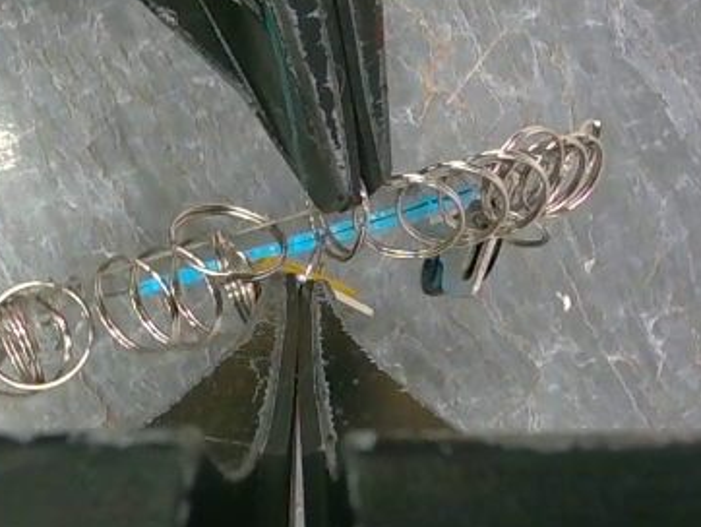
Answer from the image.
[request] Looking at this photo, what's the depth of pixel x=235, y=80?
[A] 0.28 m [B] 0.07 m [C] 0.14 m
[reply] [C]
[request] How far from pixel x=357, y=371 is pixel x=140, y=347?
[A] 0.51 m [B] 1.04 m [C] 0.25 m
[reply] [C]
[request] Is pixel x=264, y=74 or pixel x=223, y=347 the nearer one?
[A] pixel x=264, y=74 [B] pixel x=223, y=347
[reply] [A]
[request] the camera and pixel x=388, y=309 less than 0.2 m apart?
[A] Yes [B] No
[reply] [B]
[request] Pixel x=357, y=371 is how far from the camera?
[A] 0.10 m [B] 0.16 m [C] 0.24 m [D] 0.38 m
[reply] [A]
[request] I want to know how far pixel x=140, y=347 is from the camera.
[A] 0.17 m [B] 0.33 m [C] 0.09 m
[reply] [B]
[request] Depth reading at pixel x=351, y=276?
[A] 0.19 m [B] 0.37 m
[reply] [B]
